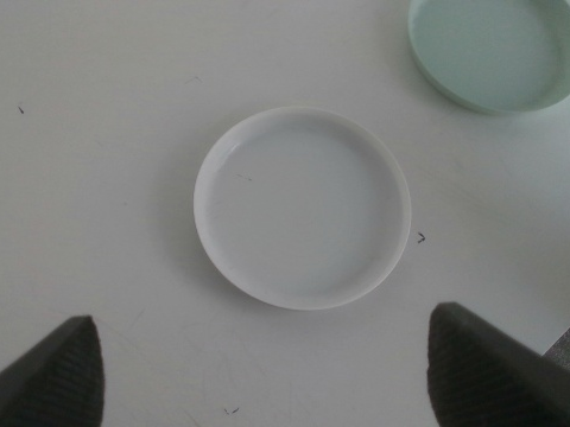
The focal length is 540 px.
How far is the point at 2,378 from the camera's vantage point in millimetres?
87

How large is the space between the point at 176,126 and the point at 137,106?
46mm

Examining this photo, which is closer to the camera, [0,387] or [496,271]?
[0,387]

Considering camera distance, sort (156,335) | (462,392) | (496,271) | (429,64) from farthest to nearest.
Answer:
(429,64) → (496,271) → (156,335) → (462,392)

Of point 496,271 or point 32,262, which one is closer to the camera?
point 32,262

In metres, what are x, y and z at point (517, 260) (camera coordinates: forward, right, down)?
(0.482, 0.201, 0.041)

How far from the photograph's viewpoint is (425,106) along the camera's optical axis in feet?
1.789

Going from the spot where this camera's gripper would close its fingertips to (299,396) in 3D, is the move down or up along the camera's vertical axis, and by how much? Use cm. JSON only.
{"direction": "down", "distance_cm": 11.1}

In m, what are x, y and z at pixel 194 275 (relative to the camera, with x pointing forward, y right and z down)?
(0.449, -0.076, 0.053)

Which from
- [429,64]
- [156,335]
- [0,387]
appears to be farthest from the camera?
[429,64]

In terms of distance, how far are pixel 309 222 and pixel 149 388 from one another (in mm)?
193

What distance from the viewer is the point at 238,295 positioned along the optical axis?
17.61 inches

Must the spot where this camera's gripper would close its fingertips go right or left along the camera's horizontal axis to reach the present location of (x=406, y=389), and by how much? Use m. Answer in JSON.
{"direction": "right", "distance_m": 0.099}

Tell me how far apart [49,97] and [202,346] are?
11.45 inches

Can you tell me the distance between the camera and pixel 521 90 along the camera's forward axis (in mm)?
561

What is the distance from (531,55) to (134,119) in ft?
1.360

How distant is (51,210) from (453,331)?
0.424m

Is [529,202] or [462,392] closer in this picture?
[462,392]

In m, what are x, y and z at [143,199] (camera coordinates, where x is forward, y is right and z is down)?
(0.478, -0.128, -0.012)

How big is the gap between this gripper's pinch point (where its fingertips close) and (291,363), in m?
0.322

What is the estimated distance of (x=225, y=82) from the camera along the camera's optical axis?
21.66 inches

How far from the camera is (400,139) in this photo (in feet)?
1.730

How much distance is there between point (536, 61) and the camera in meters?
0.579

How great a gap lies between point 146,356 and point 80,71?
0.299 m

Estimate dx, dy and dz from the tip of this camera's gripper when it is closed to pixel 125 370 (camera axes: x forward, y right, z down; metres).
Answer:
(0.291, -0.120, 0.091)

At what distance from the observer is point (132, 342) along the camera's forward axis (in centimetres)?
42.0

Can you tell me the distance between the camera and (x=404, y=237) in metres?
0.452
